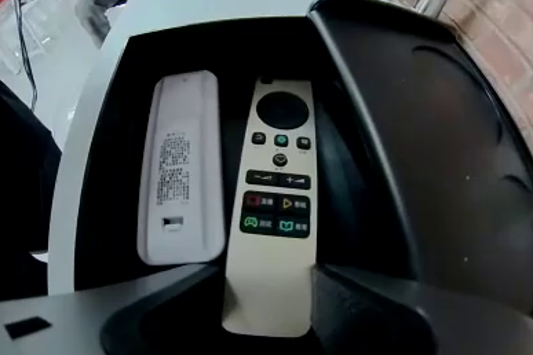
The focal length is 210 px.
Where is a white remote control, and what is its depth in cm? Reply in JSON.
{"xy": [273, 241], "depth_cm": 10.1}
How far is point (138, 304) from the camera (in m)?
0.05
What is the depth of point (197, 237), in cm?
10.1
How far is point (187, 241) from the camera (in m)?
0.10
